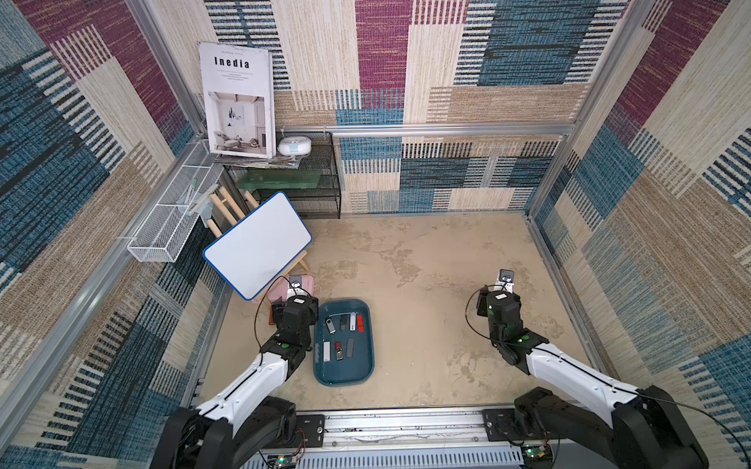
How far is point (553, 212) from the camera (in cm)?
113.3
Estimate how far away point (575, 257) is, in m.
1.014
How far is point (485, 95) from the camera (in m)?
0.896
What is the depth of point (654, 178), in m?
0.710
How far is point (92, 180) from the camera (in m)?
0.593
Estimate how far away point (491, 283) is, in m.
1.026
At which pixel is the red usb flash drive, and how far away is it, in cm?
(361, 328), 91.0 cm
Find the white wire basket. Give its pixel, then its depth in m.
(159, 240), 0.709 m
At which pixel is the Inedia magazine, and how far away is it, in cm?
(238, 88), 77.7 cm
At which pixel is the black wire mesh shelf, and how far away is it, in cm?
(313, 190), 117.1 cm
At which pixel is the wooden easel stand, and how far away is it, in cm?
(228, 215), 82.5 cm
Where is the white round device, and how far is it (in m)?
(291, 145), 0.884 m
